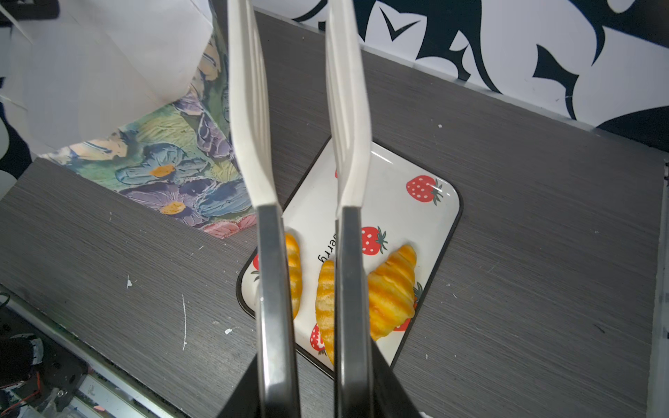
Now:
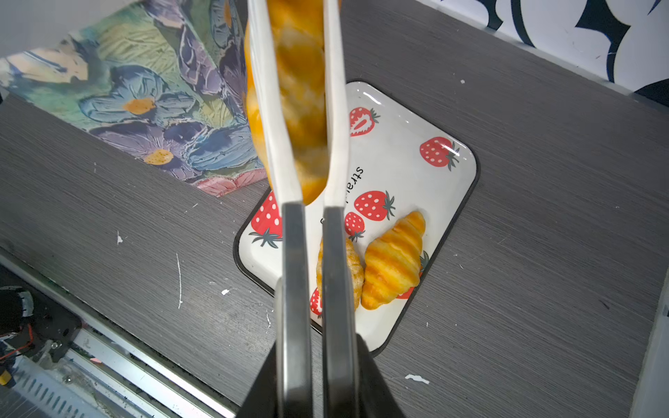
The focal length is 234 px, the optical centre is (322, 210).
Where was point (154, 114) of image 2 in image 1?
[173, 175]
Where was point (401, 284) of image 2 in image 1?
[397, 316]
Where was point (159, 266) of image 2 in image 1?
[165, 308]
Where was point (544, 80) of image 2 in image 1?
[512, 122]
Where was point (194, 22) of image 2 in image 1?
[210, 110]
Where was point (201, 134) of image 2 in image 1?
[210, 187]
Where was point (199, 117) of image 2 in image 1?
[210, 175]
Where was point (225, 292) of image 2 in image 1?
[228, 331]
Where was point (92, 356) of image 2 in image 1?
[96, 404]
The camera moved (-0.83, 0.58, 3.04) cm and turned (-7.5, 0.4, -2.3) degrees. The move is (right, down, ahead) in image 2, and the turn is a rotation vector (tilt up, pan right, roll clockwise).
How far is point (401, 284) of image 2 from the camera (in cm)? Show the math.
In image 1: (397, 316)
Lens distortion: small, but non-square pixels can throw off triangulation
Estimated depth ≈ 31.6 cm
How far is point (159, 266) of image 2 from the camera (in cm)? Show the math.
In image 1: (165, 308)
Lens distortion: small
With the camera's turn undone = (165, 308) rotated by (7.5, -0.4, 2.3) degrees = (166, 268)
Disparity in x = 166 − 159 = 7 px, too small to triangulate
Estimated depth ≈ 37.0 cm
